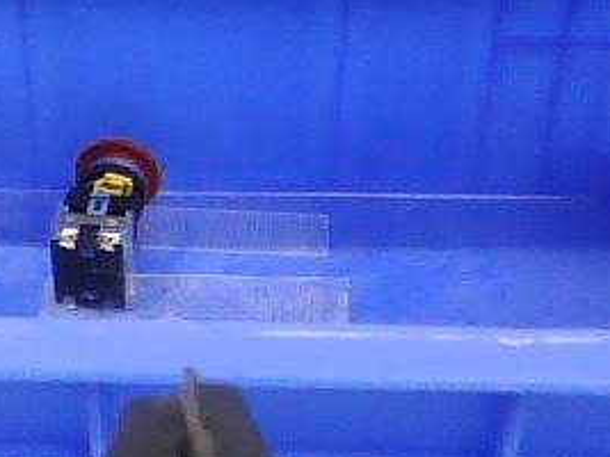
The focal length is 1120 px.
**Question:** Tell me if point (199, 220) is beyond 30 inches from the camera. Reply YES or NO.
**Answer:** NO.

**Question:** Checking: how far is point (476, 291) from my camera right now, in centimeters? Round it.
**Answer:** Approx. 48 centimeters.

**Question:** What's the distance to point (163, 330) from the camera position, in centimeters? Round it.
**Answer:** Approx. 19 centimeters.

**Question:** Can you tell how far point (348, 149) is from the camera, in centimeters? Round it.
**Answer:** Approx. 52 centimeters.

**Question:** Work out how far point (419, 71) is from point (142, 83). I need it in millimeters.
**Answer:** Approx. 121 millimeters.

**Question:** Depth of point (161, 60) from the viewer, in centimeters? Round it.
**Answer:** Approx. 49 centimeters.

